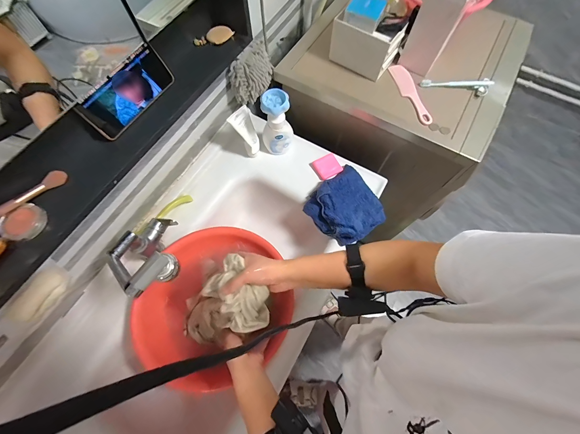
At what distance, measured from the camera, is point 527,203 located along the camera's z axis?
155.8 cm

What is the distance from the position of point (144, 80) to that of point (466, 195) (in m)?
1.832

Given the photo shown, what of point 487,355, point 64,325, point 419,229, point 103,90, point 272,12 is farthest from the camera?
point 419,229

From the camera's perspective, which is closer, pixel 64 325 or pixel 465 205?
pixel 64 325

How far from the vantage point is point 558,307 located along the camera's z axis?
0.603 ft

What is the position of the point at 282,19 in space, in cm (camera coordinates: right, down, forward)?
(-2.5, -62.0, 80.8)

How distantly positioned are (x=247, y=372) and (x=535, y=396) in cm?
38.2

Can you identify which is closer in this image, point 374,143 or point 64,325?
point 64,325

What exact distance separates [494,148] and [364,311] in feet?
6.042

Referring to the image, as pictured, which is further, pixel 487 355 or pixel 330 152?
pixel 330 152

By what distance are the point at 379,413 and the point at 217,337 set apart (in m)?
0.428

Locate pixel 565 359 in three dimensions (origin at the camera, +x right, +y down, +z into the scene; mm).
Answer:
(183, 95, 171)

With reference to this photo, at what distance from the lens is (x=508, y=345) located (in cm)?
20.5

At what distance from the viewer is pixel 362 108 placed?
707mm

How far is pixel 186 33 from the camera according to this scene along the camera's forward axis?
1.705 feet

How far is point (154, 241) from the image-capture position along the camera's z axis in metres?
0.612

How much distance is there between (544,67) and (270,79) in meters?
1.700

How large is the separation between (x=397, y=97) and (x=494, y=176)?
1.384 meters

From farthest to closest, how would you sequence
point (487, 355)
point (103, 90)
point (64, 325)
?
point (64, 325) > point (103, 90) > point (487, 355)

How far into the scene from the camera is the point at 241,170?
77.9cm

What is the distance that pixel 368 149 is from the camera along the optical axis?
82.8cm

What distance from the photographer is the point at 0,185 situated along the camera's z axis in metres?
0.380

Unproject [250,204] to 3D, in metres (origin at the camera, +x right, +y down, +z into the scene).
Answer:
(-0.123, -0.040, 0.806)
